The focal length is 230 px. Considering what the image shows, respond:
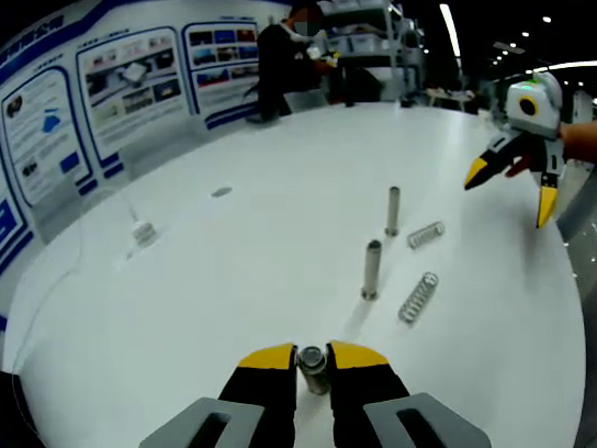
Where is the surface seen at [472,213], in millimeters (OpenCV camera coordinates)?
(248, -18, 267)

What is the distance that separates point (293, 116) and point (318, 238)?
110.0 centimetres

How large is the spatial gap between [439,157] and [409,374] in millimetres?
489

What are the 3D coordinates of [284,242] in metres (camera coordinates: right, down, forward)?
(-0.016, 0.022, 0.279)

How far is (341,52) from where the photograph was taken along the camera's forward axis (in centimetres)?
206.5

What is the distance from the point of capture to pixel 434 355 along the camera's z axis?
134 mm

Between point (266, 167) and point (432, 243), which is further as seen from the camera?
point (266, 167)

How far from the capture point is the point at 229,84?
6.680ft

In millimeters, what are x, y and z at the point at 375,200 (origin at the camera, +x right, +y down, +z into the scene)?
(113, -35, 328)

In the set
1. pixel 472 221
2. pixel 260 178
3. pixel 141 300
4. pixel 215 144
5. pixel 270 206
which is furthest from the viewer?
pixel 215 144

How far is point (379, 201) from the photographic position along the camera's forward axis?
12.76 inches

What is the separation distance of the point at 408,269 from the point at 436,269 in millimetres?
30

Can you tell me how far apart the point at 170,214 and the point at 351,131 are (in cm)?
61.2

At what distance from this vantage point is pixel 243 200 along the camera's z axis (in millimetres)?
391

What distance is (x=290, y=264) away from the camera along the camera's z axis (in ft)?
0.80

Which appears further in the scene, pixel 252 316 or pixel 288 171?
pixel 288 171

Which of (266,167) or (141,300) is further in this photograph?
(266,167)

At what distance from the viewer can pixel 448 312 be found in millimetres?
161

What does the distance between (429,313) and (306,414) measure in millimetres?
128

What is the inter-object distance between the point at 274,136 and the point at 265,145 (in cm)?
11.7

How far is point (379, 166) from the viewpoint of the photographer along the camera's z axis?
1.436 feet

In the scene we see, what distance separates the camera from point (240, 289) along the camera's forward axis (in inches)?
8.81

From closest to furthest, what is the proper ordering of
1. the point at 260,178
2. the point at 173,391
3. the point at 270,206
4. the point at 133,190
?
the point at 173,391, the point at 270,206, the point at 260,178, the point at 133,190
